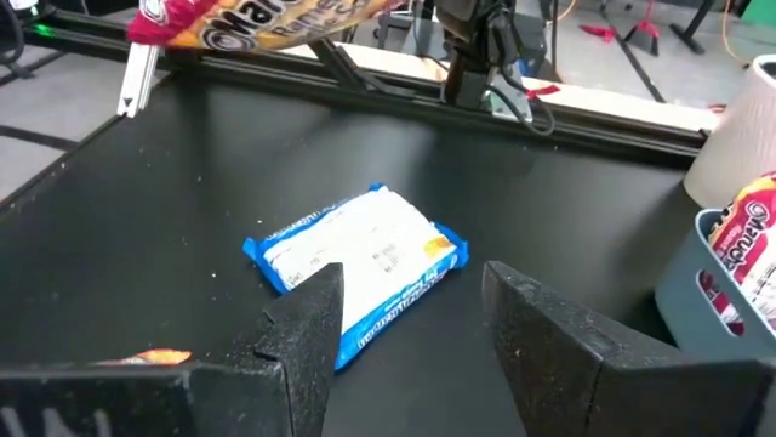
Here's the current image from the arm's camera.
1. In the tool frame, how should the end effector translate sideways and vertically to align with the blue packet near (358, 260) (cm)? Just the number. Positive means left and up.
[3.1, -7.8]
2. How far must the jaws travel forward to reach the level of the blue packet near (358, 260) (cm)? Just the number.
16.7
